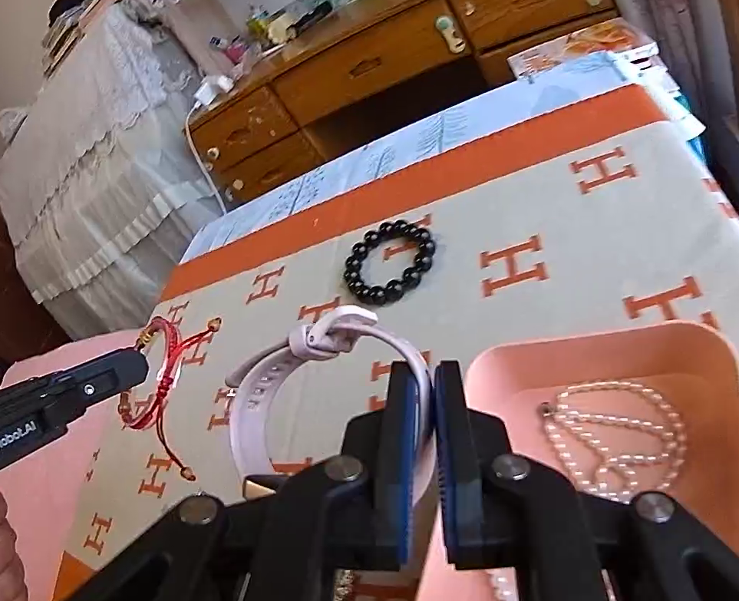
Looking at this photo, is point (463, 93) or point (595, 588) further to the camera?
point (463, 93)

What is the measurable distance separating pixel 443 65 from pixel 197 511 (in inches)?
42.16

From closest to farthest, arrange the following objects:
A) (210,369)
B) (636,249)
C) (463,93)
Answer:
(636,249)
(210,369)
(463,93)

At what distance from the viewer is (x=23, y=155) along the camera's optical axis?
162.5cm

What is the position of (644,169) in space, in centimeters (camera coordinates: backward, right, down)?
(-29.4, 20.2, -9.4)

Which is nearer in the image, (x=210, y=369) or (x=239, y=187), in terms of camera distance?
(x=210, y=369)

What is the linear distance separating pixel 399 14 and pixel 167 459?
36.83 inches

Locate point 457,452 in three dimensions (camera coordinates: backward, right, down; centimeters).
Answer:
(-8.7, 1.6, 3.0)

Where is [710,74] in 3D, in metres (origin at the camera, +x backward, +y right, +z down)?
(-0.725, 0.727, -0.474)

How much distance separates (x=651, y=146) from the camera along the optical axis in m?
0.30

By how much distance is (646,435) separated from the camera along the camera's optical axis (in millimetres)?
190

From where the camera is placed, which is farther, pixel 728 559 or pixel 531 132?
pixel 531 132

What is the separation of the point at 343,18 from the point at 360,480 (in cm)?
128.1

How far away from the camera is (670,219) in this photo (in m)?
0.26

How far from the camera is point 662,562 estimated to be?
0.05 meters

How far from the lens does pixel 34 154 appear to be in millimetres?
1570

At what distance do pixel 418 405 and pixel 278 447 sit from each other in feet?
0.80

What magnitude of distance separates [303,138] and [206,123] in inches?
11.48

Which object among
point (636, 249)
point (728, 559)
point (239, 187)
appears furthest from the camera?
point (239, 187)

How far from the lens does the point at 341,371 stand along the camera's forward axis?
34.5cm

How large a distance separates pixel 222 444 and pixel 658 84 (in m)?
0.77

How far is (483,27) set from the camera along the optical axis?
852mm

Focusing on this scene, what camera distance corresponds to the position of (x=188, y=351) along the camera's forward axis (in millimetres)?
499
